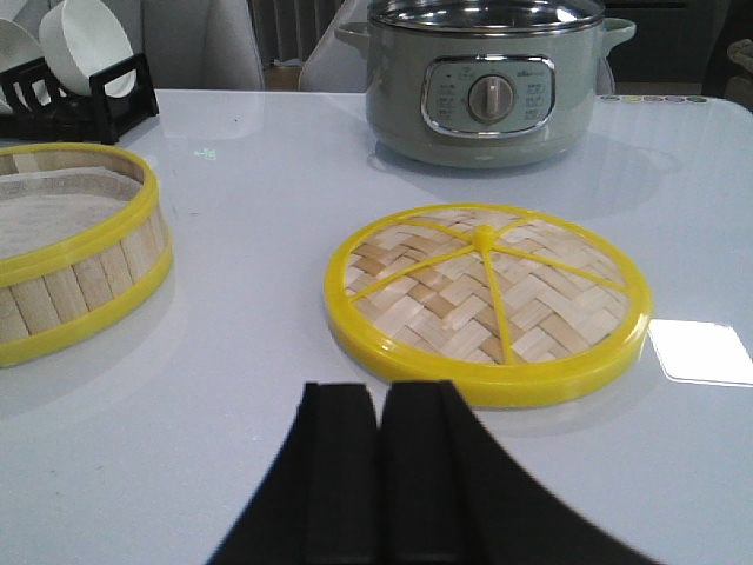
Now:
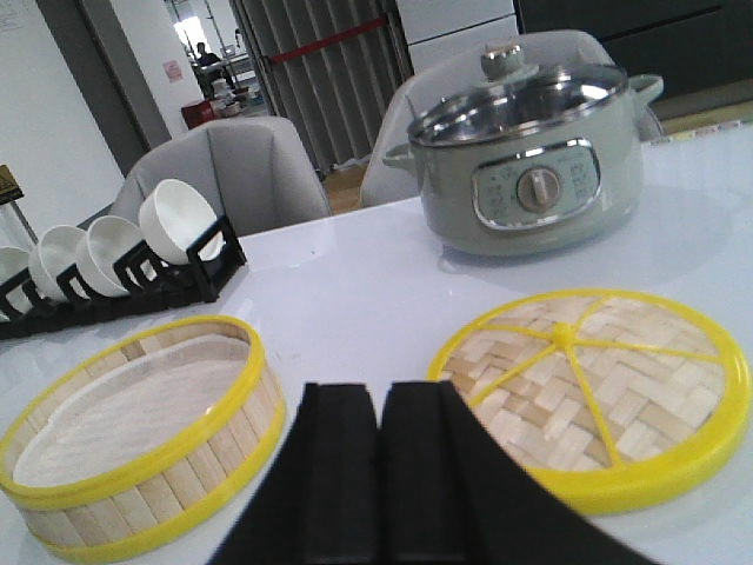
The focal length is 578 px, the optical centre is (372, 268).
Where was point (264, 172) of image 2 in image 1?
[198, 27]
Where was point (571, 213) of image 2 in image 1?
[515, 133]
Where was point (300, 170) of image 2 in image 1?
[239, 33]
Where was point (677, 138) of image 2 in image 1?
[626, 98]
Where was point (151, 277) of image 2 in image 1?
[43, 102]
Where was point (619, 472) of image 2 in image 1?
[510, 370]
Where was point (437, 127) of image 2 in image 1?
[401, 15]
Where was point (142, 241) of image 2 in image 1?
[41, 59]
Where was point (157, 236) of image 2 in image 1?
[58, 53]
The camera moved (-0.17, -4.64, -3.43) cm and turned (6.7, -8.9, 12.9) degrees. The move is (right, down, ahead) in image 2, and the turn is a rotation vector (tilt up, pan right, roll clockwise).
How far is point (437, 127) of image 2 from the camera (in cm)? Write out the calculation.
In image 1: (401, 15)
Lens distortion: small
With the camera's turn undone = (401, 15) rotated by (-6.7, 8.9, -12.9) degrees = (440, 79)
Disparity in y = 79 - 127 = -48 px
Pixels from centre = 79 - 268 = -189 px
Depth = (focal length * move down - pixels from centre * move ahead) / disparity = (578 * (-4.64) - (-189) * (-3.43)) / (-48) = (-2681.92 - 648.27) / (-48) = -3330.19 / (-48) = 69.4 cm
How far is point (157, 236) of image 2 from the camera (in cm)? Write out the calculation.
In image 1: (58, 53)
Lens distortion: small
With the camera's turn undone = (58, 53) rotated by (-6.7, 8.9, -12.9) degrees = (144, 197)
Disparity in y = 197 - 236 = -39 px
Pixels from centre = 197 - 268 = -71 px
Depth = (focal length * move down - pixels from centre * move ahead) / disparity = (578 * (-4.64) - (-71) * (-3.43)) / (-39) = (-2681.92 - 243.53) / (-39) = -2925.45 / (-39) = 75.0 cm
